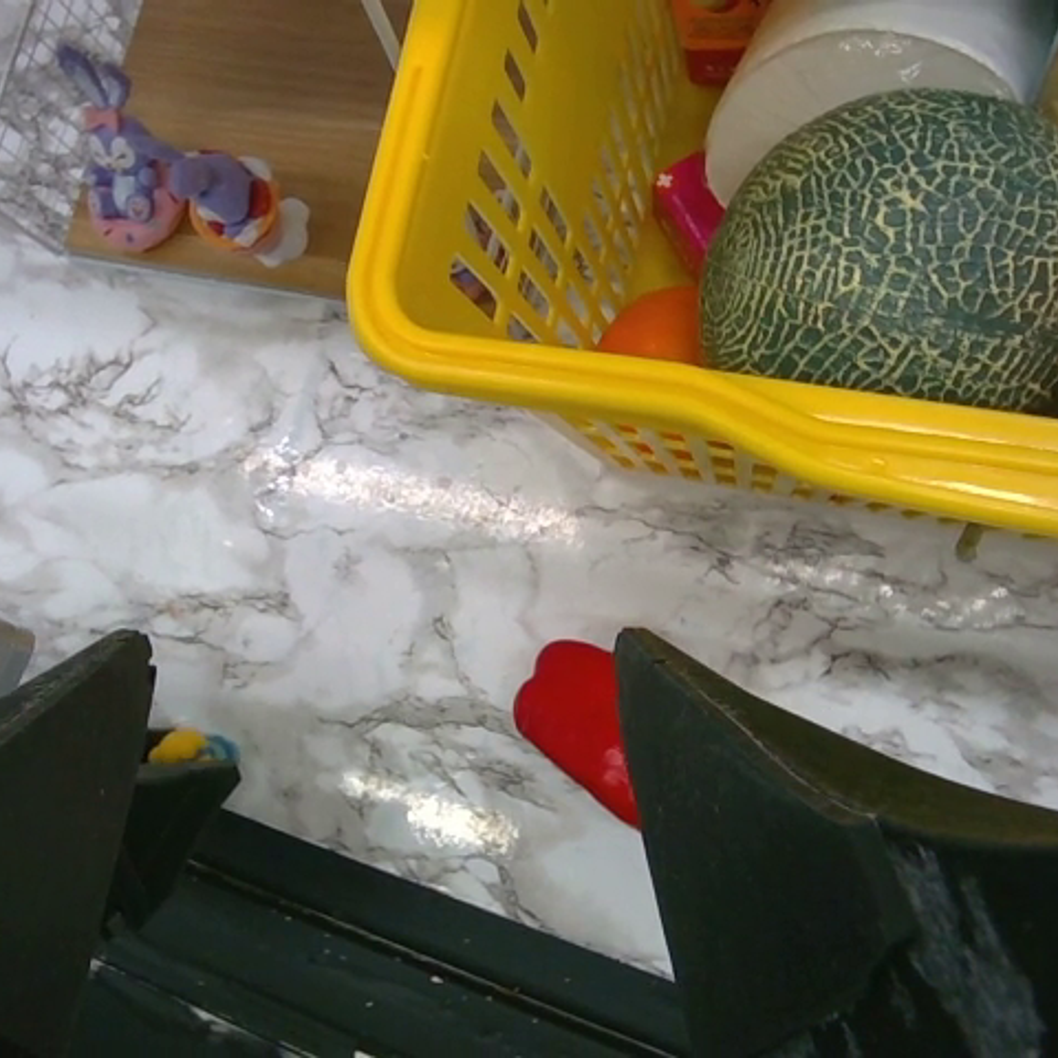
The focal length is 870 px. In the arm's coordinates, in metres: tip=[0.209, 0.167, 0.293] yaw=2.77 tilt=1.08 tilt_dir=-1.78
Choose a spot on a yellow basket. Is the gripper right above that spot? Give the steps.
Yellow basket: pixel (536, 111)
Where the gripper would land: (563, 676)
Offset right in the image ≈ 0.019 m (as if seen from straight overhead; perspective puts the point's pixel left of the landing spot)
Offset up in the image ≈ 0.167 m
Image right, in the arm's axes = (cos(yaw), sin(yaw)) = (cos(2.77), sin(2.77)) = (-0.932, 0.363)
Image up, in the arm's axes = (-sin(yaw), cos(yaw)) = (-0.363, -0.932)
Move = offset right × image right + offset up × image up = 0.019 × (-0.932, 0.363) + 0.167 × (-0.363, -0.932) = (-0.078, -0.149) m
Target = tip + move = (0.209, 0.167) + (-0.078, -0.149) = (0.131, 0.018) m
Distance to move = √((-0.078)² + (-0.149)²) = 0.168 m
Lined up (within 0.02 m)? 0.168 ≥ 0.02, so no
